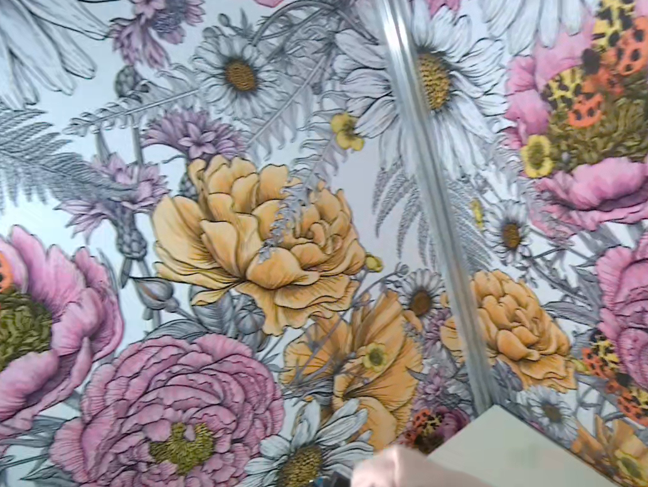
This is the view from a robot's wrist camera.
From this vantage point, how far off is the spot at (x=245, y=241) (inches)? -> 29.1 inches
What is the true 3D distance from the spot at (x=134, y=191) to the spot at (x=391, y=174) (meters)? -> 0.428 meters
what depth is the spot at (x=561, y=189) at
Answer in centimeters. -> 56.9 centimeters
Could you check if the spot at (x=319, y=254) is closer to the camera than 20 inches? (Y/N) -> N
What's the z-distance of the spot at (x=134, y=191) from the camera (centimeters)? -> 68.1 centimeters
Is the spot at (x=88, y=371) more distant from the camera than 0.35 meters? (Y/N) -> Y
